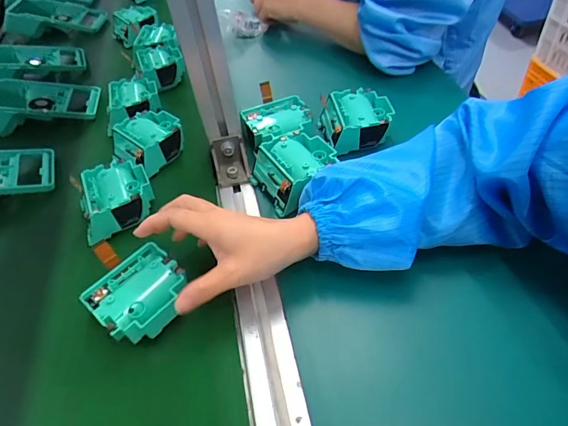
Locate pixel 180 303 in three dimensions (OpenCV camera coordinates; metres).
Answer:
(-0.079, 0.070, 0.311)

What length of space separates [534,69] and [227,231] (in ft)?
4.132

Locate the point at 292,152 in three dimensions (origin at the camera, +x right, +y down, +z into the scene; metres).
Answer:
(0.009, -0.063, 0.425)

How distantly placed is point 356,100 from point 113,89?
34.0 centimetres

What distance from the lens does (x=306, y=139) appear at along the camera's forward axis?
1.452ft

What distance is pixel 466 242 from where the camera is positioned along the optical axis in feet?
1.132

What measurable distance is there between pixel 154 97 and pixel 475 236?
0.442 metres

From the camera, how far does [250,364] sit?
0.318m

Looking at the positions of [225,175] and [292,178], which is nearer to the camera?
[292,178]

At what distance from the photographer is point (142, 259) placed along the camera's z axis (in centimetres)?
35.3

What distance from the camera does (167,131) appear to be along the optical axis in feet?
1.591

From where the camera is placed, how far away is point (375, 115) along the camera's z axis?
1.491 ft

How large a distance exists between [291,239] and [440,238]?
0.126 meters

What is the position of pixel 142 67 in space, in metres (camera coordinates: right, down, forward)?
(-0.219, -0.225, 0.627)

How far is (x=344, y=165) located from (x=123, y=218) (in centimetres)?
23.1

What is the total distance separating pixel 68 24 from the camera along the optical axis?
0.812m

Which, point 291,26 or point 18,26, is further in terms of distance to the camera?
point 18,26

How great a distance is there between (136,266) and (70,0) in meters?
0.856

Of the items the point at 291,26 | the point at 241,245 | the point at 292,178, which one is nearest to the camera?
the point at 241,245

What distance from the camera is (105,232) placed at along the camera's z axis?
419 millimetres

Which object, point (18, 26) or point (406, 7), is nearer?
point (406, 7)

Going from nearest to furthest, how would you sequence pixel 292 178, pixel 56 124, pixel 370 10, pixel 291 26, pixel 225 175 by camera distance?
pixel 292 178 < pixel 225 175 < pixel 370 10 < pixel 56 124 < pixel 291 26

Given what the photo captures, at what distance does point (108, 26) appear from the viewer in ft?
2.782
